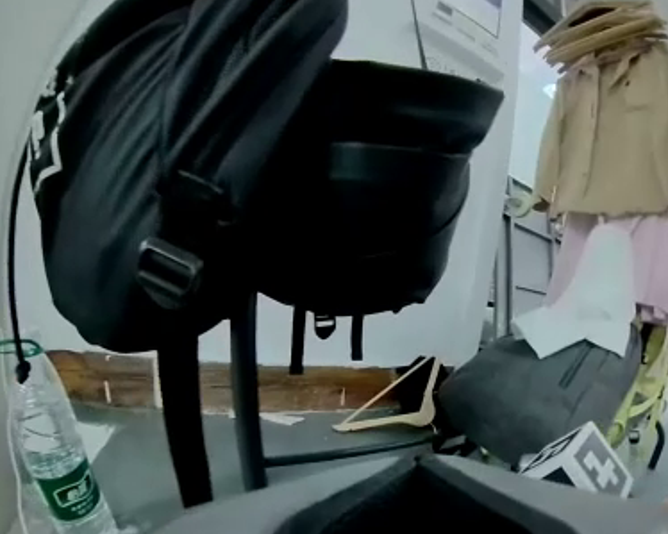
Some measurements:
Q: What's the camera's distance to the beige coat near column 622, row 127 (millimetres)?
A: That's 461 mm.
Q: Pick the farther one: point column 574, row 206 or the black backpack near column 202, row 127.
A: The more distant is point column 574, row 206.
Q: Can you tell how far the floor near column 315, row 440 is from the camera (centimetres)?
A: That's 61.0 cm.
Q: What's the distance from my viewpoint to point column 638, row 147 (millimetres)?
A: It's roughly 410 mm from the lens.
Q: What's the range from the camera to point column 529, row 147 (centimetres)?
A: That's 127.4 cm.
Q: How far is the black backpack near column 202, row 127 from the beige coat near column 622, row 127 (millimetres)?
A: ~946 mm
